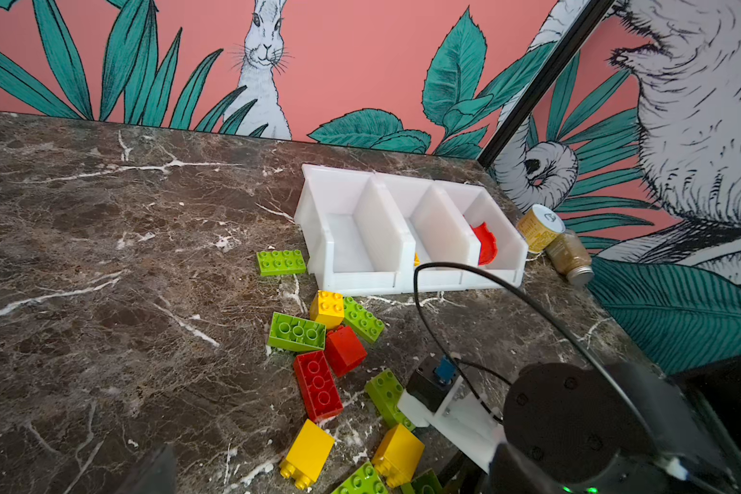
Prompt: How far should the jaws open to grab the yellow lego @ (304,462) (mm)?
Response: 32 mm

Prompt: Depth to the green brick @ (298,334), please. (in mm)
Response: 375 mm

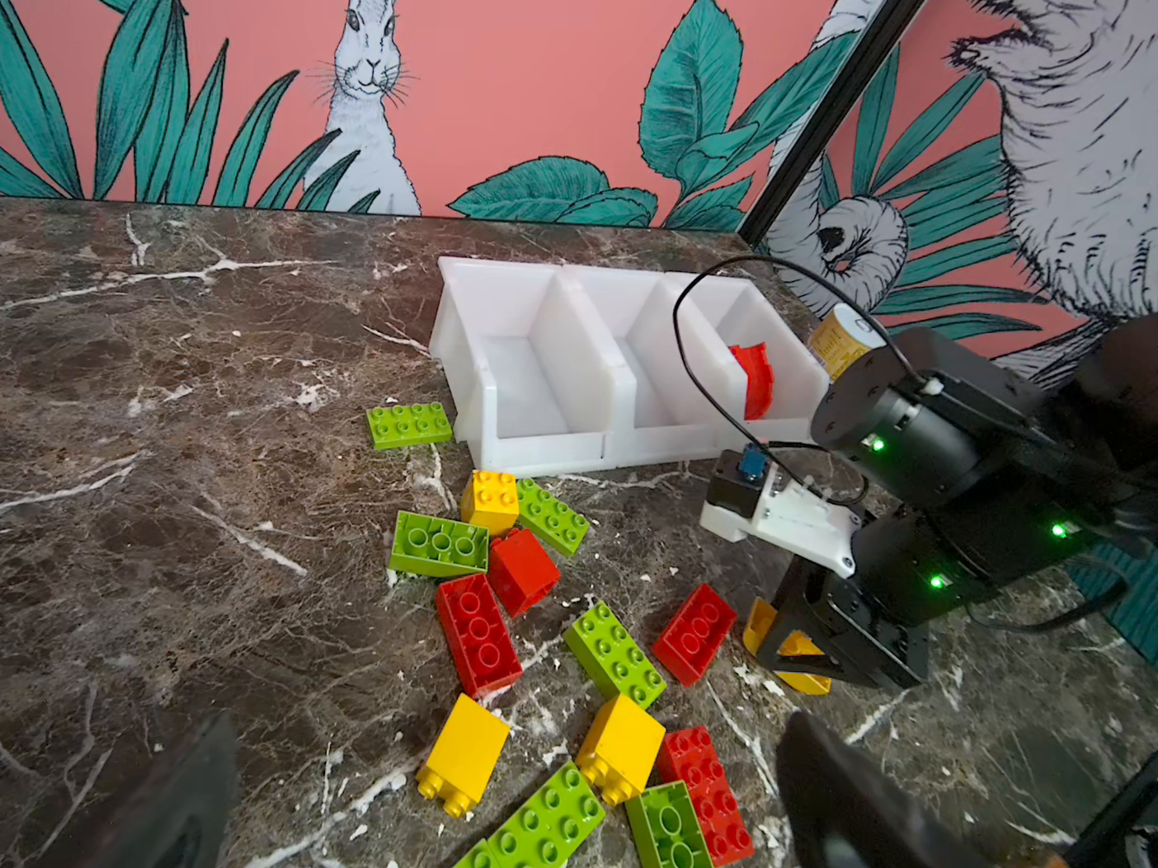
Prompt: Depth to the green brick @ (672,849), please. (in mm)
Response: 301 mm

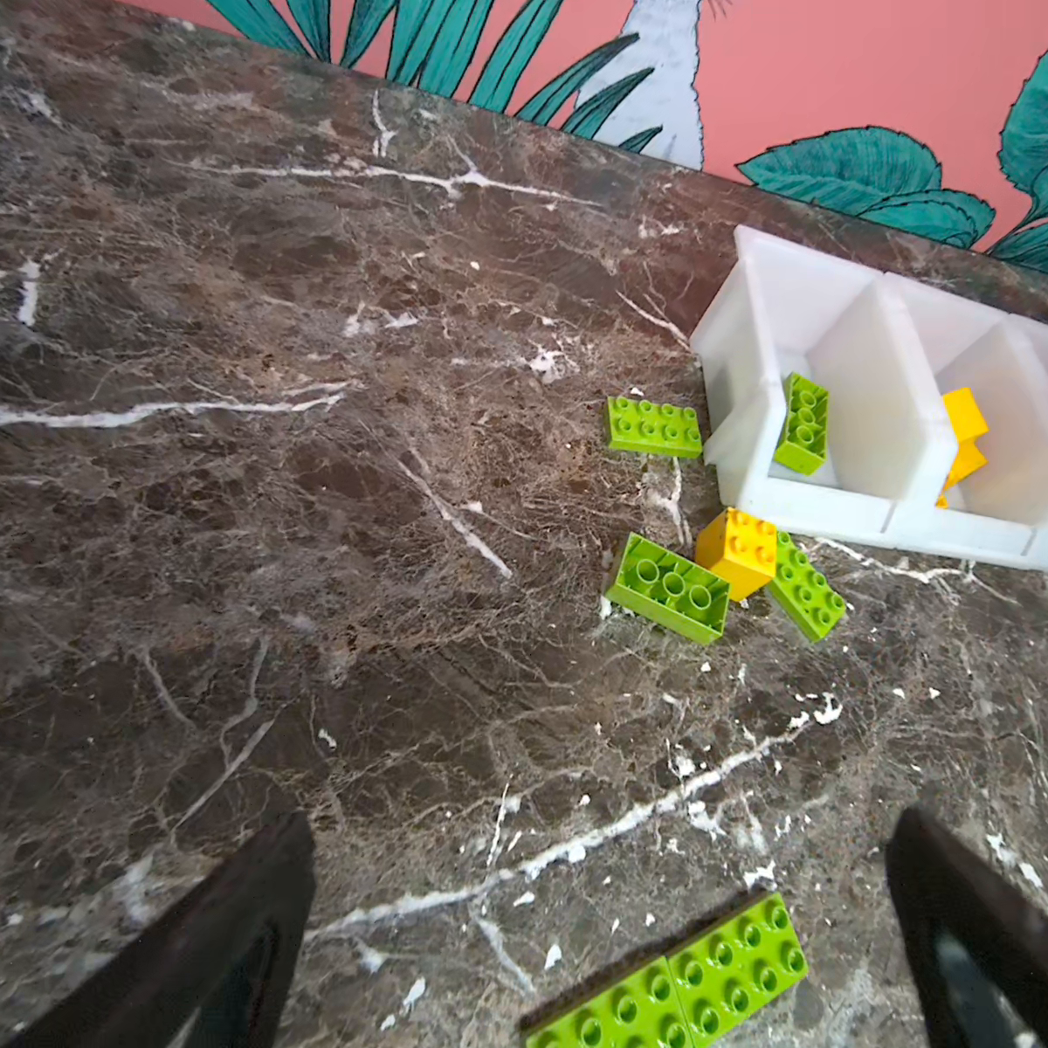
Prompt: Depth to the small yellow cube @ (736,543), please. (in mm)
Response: 317 mm

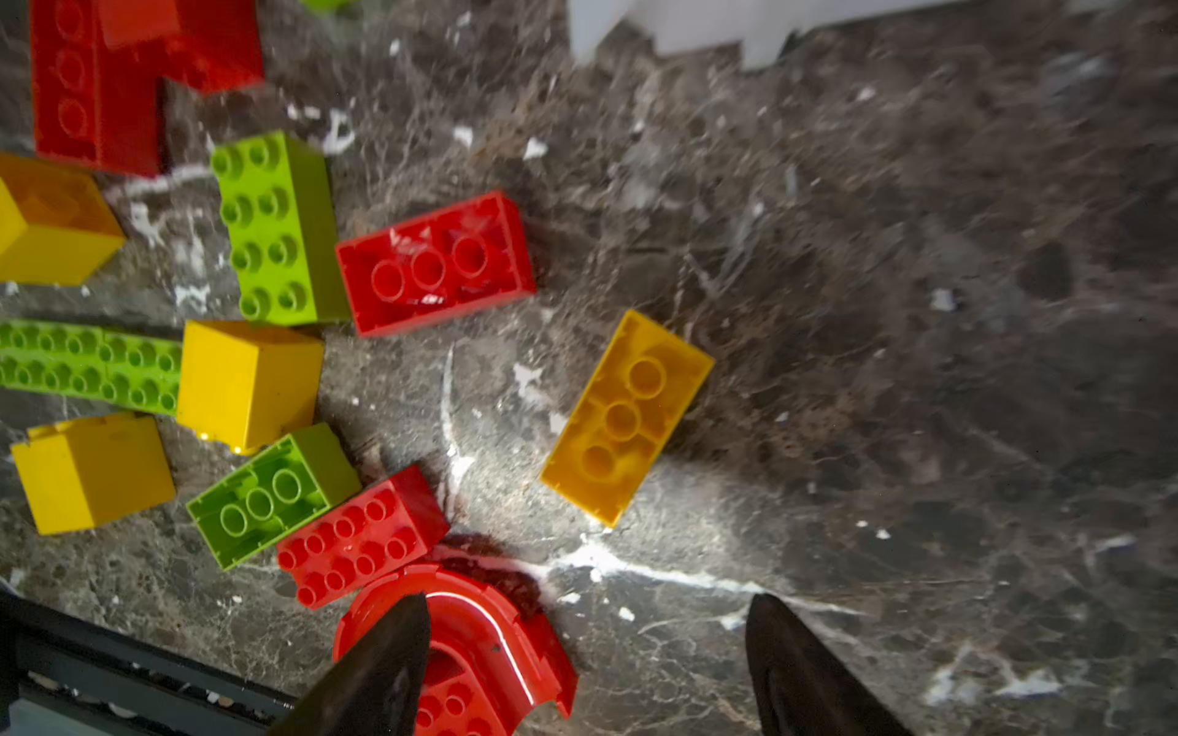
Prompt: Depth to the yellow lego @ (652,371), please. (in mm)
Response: 135 mm

